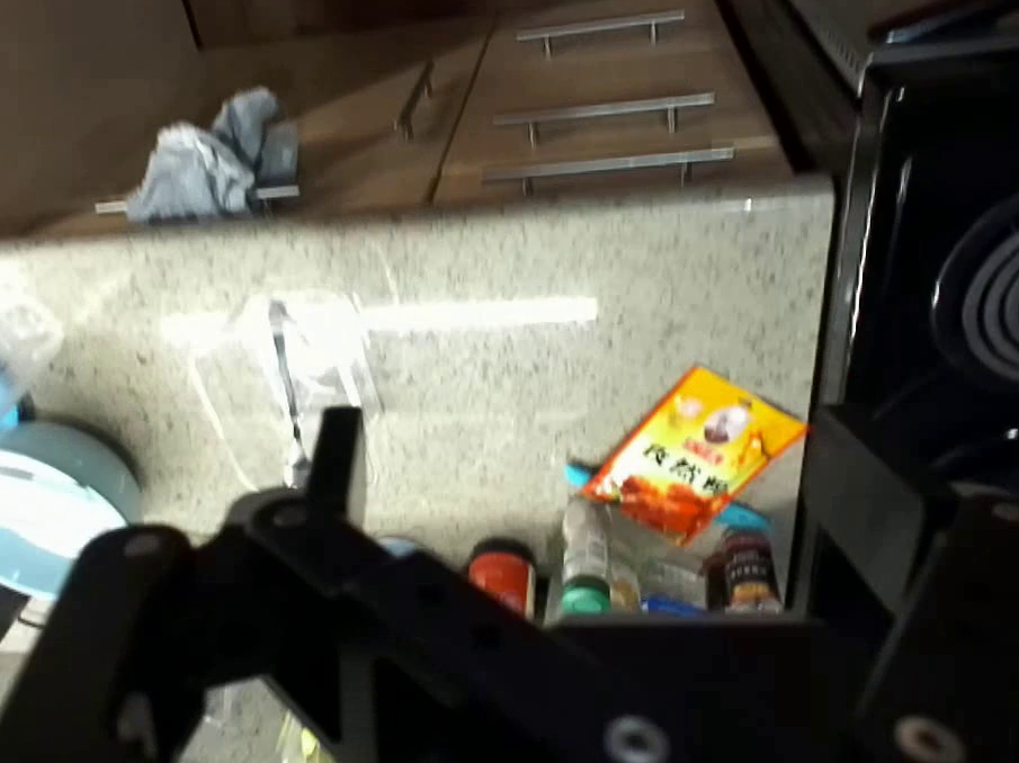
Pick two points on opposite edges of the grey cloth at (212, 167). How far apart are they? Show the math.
Physical size ≈ 16.6 cm
Opposite edges: (128, 207), (286, 132)
Size in pixels = √((286 − 128)² + (207 − 132)²) = 175 px
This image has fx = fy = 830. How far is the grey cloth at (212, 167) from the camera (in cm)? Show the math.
Depth = focal length × physical size ÷ size in pixels = 830 × 16.6 ÷ 175 = 78.7 cm
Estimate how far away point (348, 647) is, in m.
0.095
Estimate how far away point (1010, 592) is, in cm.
9.3
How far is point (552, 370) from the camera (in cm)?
69.9
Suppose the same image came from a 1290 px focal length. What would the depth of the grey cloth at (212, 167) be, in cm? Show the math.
Depth = focal length × physical size ÷ size in pixels = 1290 × 16.6 ÷ 175 = 122.4 cm
